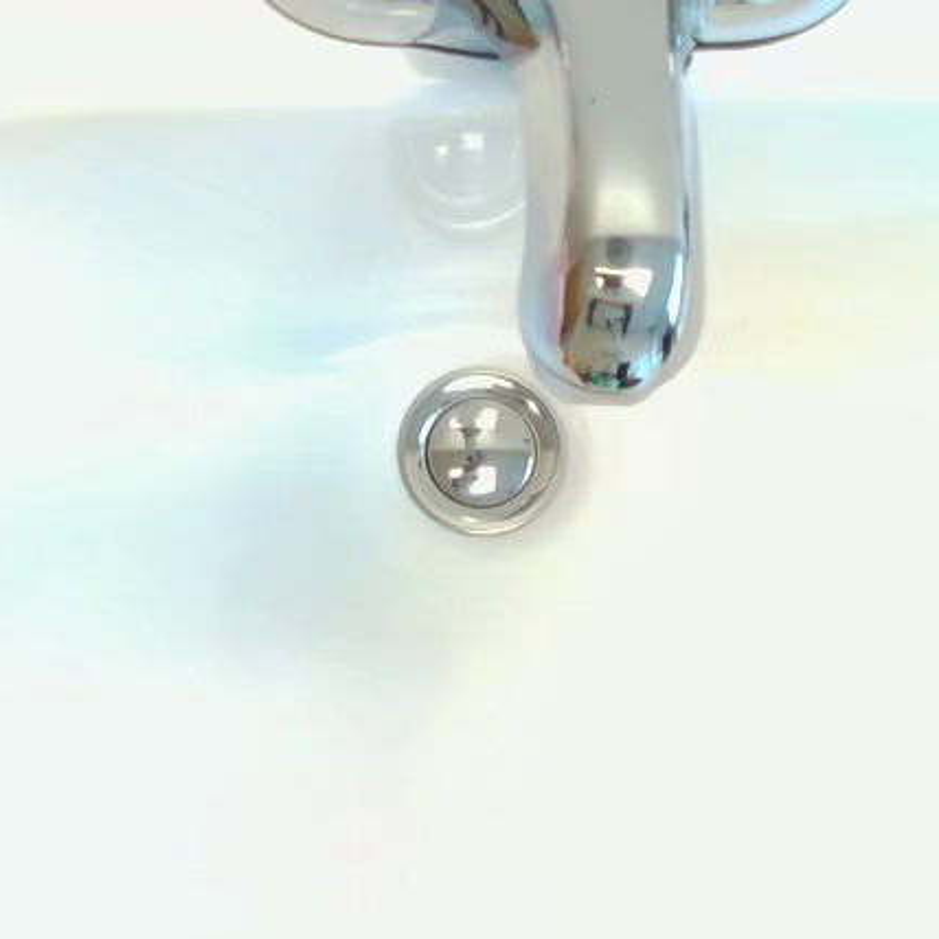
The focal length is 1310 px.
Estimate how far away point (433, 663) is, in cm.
41.3
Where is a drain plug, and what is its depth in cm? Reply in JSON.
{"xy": [483, 439], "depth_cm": 41.4}
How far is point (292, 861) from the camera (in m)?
0.409
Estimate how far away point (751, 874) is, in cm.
40.4
